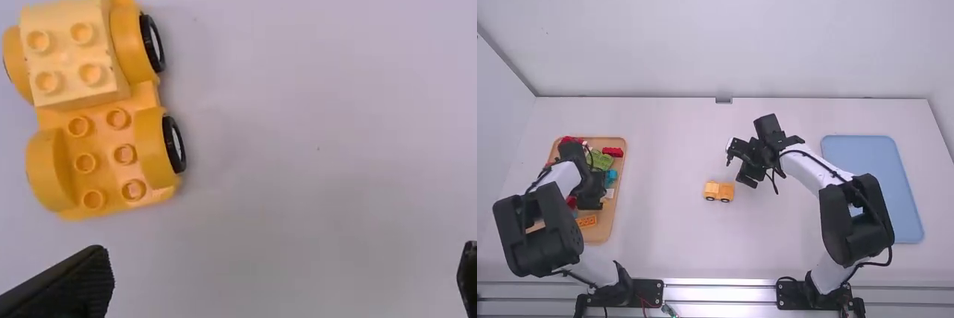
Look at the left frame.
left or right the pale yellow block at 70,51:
left
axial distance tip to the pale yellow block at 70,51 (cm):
7
